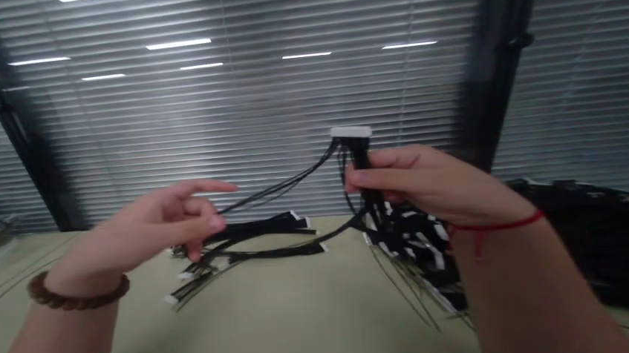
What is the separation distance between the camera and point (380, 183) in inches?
7.93

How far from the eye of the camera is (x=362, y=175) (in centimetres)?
20.3

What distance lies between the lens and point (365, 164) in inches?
8.20

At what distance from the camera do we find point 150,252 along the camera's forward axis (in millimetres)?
147

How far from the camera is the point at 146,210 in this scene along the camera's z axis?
153mm

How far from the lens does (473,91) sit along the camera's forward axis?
2.132ft

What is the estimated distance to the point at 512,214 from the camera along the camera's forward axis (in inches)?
8.41

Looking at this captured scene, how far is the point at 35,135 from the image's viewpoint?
1.277ft

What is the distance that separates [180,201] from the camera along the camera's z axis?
18.4cm
